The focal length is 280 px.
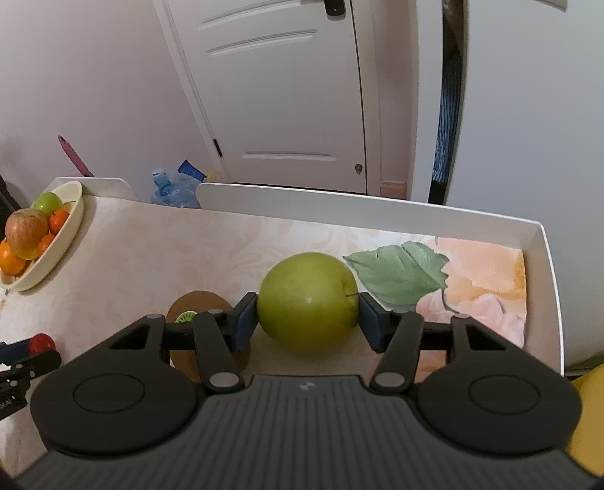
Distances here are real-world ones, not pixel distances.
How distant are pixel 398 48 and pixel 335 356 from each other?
974 millimetres

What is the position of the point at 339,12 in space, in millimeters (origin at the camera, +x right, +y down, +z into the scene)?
(113, -734, 716)

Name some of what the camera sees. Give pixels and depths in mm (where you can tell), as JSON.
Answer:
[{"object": "green apple", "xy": [308, 300], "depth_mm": 113}, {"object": "water jug", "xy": [161, 180]}, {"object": "kiwi", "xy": [196, 302], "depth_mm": 154}]

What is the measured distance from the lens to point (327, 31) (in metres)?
0.795

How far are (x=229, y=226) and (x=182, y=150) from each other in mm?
1208

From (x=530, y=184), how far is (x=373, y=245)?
16.7cm

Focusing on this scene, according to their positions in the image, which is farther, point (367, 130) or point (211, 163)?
point (211, 163)

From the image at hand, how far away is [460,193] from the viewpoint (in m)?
0.234

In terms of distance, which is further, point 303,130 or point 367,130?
point 303,130

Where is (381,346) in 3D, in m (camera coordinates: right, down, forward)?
(0.028, 0.042, 0.097)

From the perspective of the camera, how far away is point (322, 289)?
0.115 metres

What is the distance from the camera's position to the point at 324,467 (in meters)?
0.034

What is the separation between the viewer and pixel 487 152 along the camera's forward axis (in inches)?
7.58

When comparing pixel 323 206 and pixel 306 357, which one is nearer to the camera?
pixel 306 357

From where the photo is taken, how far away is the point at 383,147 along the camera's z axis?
3.628 ft

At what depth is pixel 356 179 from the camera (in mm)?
1286

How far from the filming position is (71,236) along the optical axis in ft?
0.873

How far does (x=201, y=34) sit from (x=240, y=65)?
0.239m
